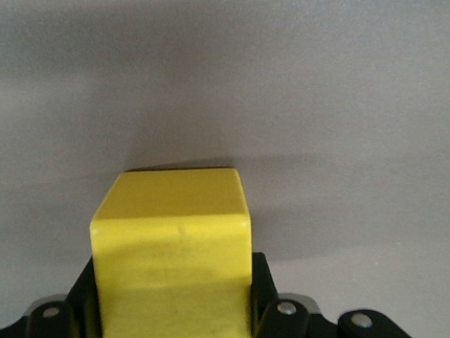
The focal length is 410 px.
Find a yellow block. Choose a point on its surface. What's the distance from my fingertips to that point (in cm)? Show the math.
Where the fingertips would meet: pixel (178, 271), depth ≈ 16.4 cm
Yellow block: pixel (172, 232), depth ≈ 12.2 cm
Forward = object depth - fingertip depth = 12.2 - 16.4 = -4.2 cm
Right of the fingertips ≈ 0.1 cm
Down from the fingertips ≈ -2.7 cm
Straight-line distance = √(forward² + right² + down²) = √((-4.2)² + 0.1² + (-2.7)²) = 5.0 cm
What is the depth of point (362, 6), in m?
0.144
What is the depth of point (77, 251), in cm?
17.7
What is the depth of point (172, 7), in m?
0.145
